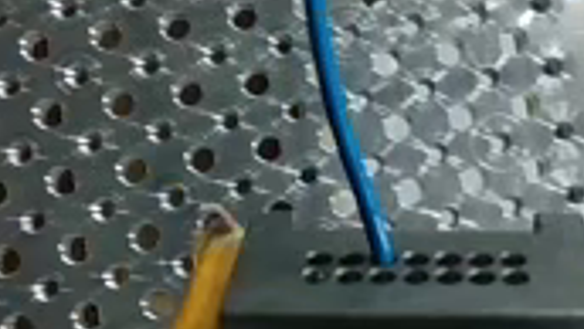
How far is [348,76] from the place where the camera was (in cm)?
32.2

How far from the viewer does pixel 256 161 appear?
1.053 ft

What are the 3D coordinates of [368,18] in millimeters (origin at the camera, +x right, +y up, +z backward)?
(24, 46, -324)

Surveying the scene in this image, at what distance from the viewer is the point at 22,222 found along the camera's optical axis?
321 mm

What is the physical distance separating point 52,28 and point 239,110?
6.1 cm

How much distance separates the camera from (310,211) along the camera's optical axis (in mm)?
319

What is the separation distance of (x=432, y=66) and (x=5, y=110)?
0.131 m

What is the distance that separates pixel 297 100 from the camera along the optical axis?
12.68 inches

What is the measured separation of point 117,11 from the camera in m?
0.325

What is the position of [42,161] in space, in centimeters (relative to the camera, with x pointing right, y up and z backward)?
(-7.5, 0.1, -32.3)

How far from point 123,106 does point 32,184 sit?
3.6 centimetres

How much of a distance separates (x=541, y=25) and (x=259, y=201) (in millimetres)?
105

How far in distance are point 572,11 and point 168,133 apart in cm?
13.3

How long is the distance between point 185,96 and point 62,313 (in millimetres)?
76

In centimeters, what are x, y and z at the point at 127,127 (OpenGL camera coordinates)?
(-5.0, 1.1, -32.2)

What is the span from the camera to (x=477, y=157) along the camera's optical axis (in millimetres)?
320

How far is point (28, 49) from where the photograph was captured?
32.7cm

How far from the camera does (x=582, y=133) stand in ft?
1.048
